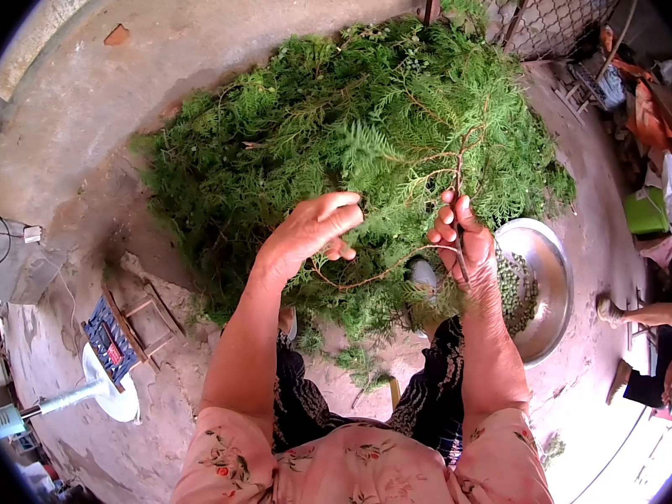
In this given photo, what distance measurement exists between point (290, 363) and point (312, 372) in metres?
0.396

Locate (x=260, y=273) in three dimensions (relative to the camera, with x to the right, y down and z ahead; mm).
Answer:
(-80, 23, 268)

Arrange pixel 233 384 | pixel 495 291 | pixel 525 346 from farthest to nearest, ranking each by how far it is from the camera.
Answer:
1. pixel 525 346
2. pixel 495 291
3. pixel 233 384

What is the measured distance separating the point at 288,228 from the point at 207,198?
1.490ft

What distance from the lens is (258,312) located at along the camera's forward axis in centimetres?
27.3

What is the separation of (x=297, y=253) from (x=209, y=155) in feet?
1.545

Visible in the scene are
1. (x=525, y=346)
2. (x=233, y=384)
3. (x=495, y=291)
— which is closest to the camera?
(x=233, y=384)

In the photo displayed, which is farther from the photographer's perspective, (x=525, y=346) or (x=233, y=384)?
(x=525, y=346)

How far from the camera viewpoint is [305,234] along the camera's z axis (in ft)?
0.886

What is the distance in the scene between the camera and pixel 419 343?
738mm

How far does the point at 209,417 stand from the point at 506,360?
14.22 inches

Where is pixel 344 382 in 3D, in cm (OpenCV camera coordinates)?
(2.3, 40.0, 72.3)

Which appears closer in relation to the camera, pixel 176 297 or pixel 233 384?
pixel 233 384

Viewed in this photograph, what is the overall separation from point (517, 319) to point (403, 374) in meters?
0.455

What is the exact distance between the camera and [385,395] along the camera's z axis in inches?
28.07

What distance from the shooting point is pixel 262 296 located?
10.66 inches

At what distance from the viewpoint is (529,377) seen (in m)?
0.700

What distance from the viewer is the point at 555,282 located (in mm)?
668

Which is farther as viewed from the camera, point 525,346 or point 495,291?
point 525,346

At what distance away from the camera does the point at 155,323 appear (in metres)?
0.753

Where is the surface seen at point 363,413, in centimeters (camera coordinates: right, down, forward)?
(8.4, 51.9, 71.3)

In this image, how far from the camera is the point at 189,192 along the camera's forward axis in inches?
23.58

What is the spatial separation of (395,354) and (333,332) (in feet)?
0.672
